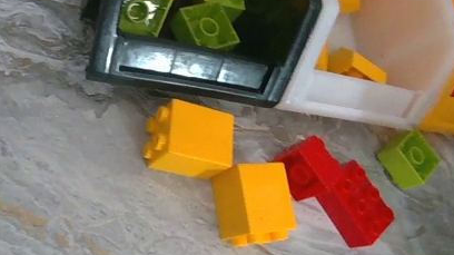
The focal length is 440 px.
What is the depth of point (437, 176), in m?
0.350
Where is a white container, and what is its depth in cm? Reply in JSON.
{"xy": [404, 30], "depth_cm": 32.1}
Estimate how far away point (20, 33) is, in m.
0.252
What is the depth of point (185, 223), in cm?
25.2
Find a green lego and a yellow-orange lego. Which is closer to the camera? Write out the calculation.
Green lego: at (204, 25), depth ≈ 28.4 cm
Yellow-orange lego: at (191, 136), depth ≈ 23.6 cm
Compare the depths: 23.6 < 28.4
Closer to the camera: yellow-orange lego
